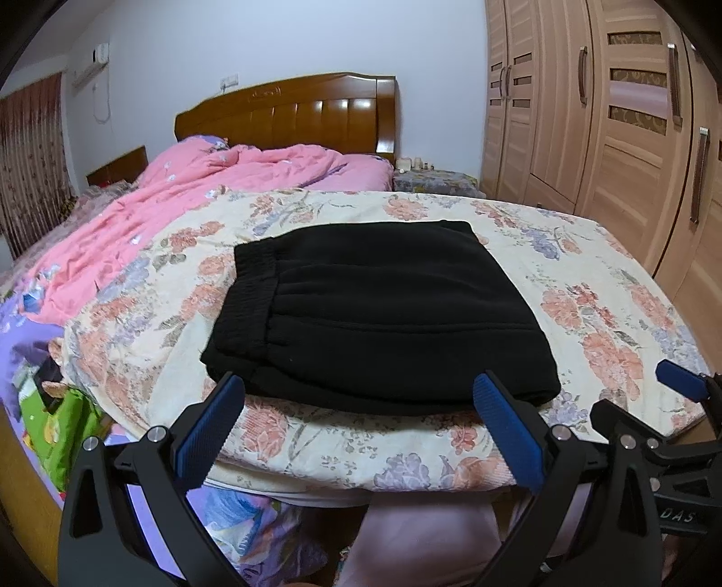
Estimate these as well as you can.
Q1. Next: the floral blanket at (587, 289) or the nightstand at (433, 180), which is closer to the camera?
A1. Going with the floral blanket.

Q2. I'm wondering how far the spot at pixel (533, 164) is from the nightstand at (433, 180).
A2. I get 26.3 inches.

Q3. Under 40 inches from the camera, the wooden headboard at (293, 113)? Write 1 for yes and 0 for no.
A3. 0

